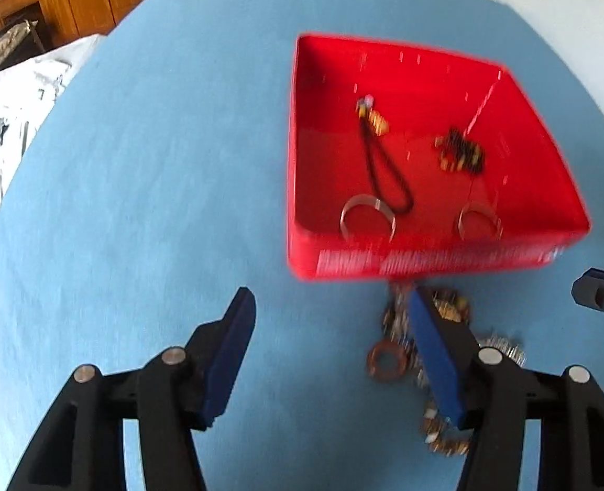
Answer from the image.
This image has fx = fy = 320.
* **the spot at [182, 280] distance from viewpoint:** 8.8 in
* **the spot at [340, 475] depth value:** 6.6 in
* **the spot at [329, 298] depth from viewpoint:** 8.8 in
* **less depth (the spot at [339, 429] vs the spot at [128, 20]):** the spot at [339, 429]
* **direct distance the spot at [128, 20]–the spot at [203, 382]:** 24.2 in
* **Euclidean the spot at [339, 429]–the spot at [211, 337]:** 5.5 in
